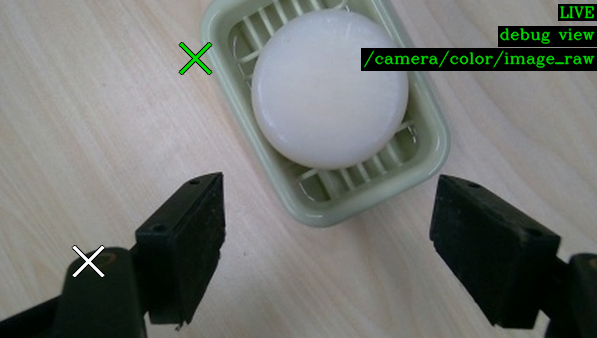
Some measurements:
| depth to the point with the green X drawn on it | 6.9 in |
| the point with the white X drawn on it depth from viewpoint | 2.5 in |
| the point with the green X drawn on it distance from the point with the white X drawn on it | 5.6 in |
